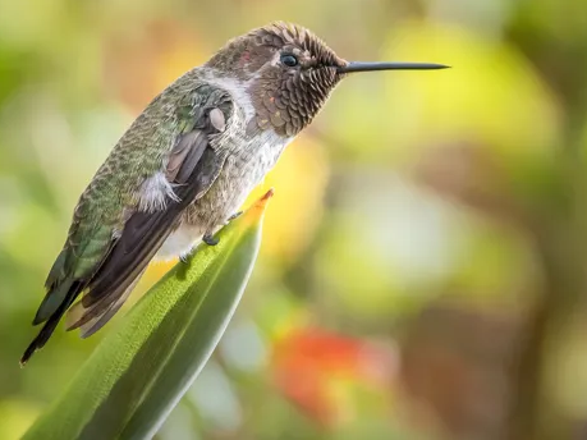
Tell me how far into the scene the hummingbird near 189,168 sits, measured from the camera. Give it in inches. About 9.0 inches.
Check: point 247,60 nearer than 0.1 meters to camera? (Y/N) N
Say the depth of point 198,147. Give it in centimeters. The camera is 23.1 centimeters from point 198,147.
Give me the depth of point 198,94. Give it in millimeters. 238 millimeters.
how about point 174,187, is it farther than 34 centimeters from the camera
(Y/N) N
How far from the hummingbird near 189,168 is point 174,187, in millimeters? I get 5 millimeters.
